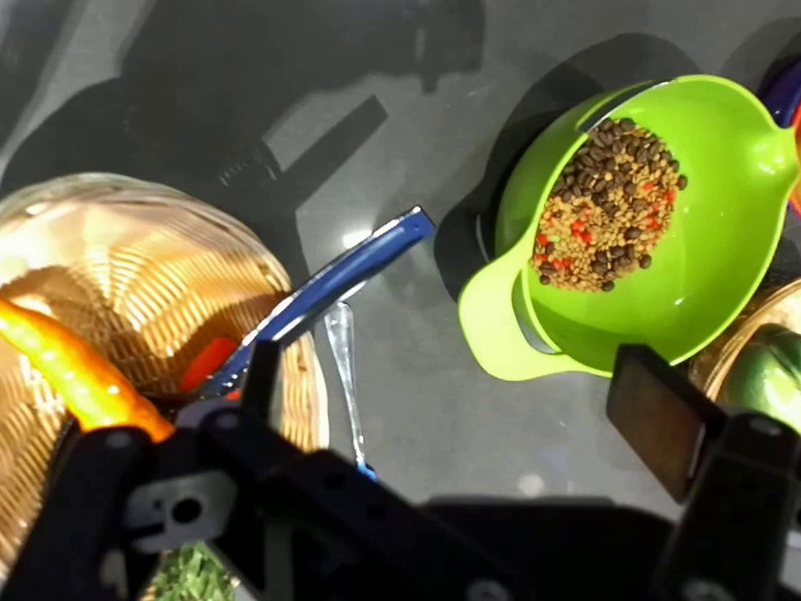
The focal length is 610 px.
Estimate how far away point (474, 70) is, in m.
0.398
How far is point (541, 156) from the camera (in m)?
0.364
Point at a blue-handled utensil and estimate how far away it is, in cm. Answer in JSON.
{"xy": [345, 271], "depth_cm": 25.7}
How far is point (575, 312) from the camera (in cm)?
45.6
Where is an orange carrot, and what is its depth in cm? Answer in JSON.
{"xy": [70, 366], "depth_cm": 24.6}
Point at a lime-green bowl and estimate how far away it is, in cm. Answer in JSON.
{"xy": [713, 216], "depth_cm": 43.0}
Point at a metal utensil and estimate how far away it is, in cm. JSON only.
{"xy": [345, 366], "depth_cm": 43.8}
